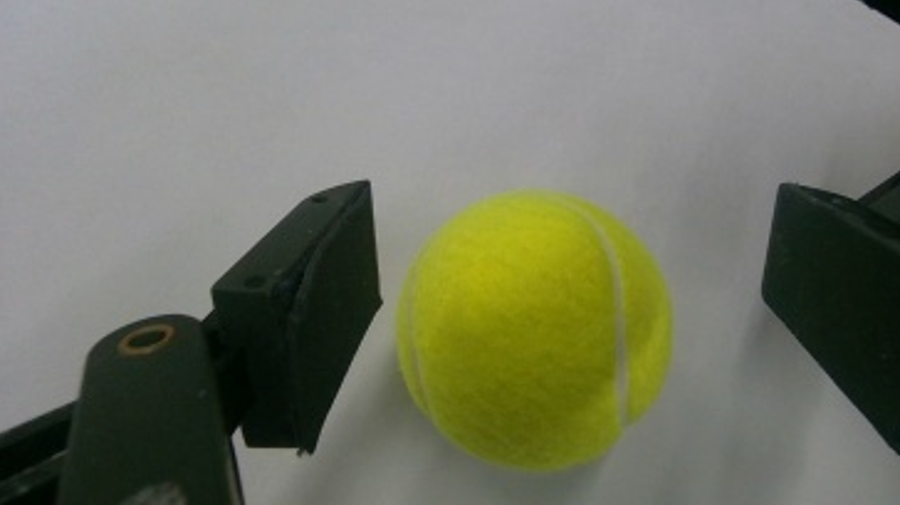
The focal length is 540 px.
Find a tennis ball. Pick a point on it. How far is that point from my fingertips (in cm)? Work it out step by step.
Where the fingertips would meet: at (564, 217), depth ≈ 11.2 cm
Tennis ball: at (537, 328), depth ≈ 10.4 cm
Ahead = object depth - fingertip depth = 10.4 - 11.2 = -0.8 cm
Right of the fingertips ≈ -0.6 cm
Down from the fingertips ≈ 2.1 cm
Total distance = √(ahead² + right² + down²) = √((-0.8)² + (-0.6)² + 2.1²) = 2.3 cm
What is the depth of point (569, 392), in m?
0.105
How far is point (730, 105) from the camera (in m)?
0.236
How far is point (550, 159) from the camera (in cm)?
20.0
